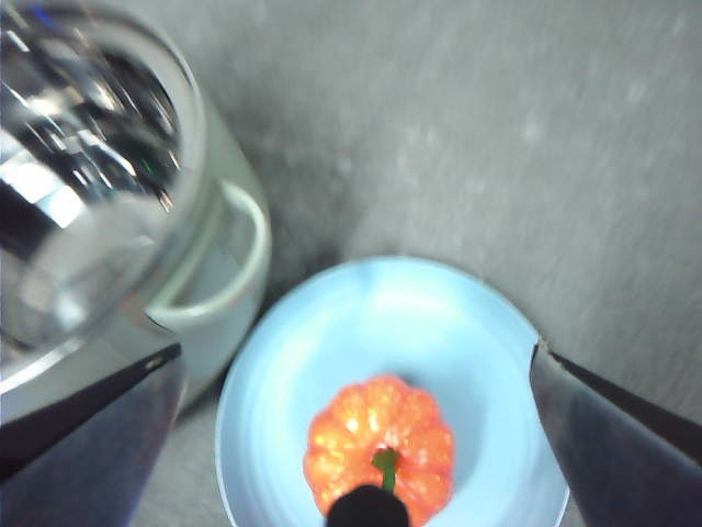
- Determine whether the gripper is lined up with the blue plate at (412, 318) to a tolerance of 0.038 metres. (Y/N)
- N.
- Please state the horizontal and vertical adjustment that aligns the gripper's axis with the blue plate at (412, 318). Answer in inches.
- 1 inch to the right, 3 inches down.
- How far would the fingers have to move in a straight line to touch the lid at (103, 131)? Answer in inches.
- 11 inches.
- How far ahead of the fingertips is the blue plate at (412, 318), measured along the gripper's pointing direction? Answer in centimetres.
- 17 centimetres.
